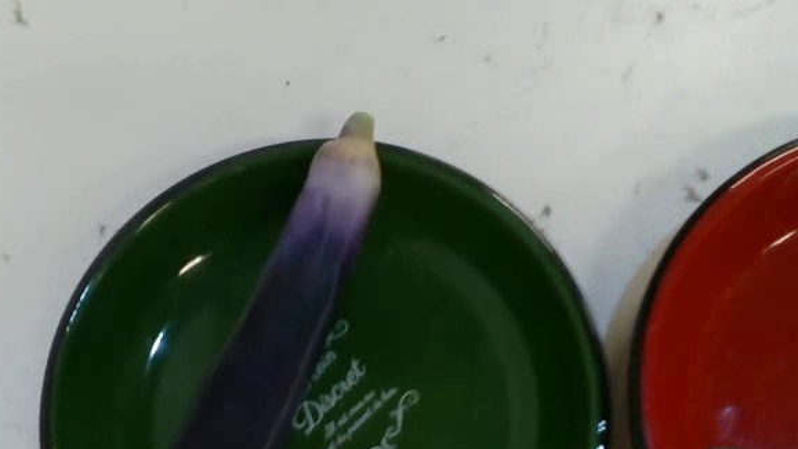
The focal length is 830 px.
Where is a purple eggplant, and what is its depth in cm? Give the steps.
Pixel: (235, 431)
Opposite edges: (239, 324), (314, 362)
Apparent span = sqrt((314 - 239)^2 + (362 - 324)^2) = 84 px
Real span: about 3.2 cm
Distance from the camera = focal length * real span / apparent span = 830 * 3.2 / 84 = 31.6 cm
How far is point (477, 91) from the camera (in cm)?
38.8
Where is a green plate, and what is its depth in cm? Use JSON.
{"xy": [453, 408], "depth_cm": 34.6}
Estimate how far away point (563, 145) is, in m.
0.377
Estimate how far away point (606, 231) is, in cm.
36.4
